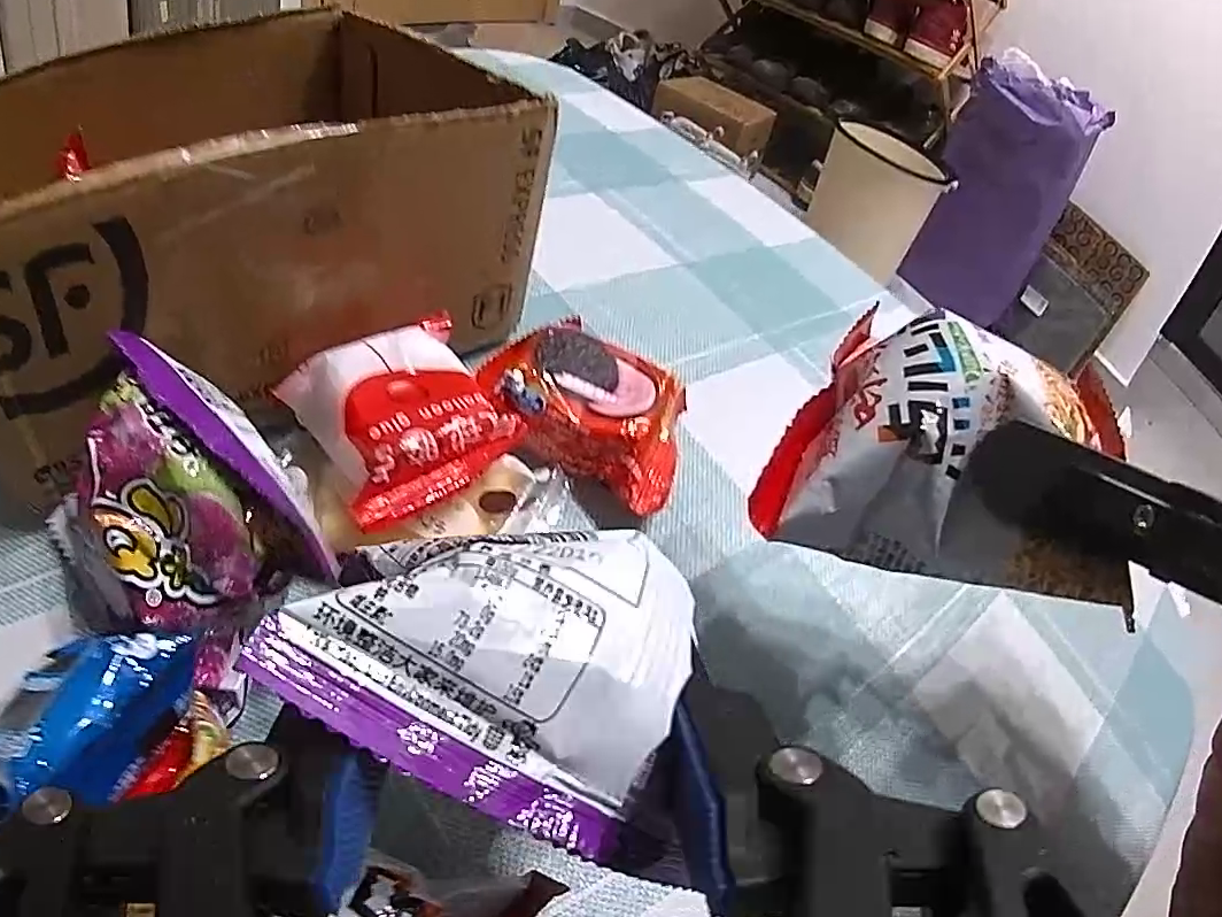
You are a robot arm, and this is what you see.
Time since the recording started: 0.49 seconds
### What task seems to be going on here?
The gripper seems to be picking up wrapped snacks from the table.

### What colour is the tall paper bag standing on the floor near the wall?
The tall paper bag is purple.

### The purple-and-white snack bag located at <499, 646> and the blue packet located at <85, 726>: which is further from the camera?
The blue packet is the farther one.

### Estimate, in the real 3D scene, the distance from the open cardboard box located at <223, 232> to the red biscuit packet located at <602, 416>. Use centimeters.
Looks like 13.3 cm.

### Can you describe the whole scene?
A gripper is over a table with a checked cloth, where several shiny snack packets lie near a cardboard box. In the background there is a shoe rack, a cream bin and a tall bag on the floor.

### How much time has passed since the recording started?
0.49 seconds have passed since the recording started.

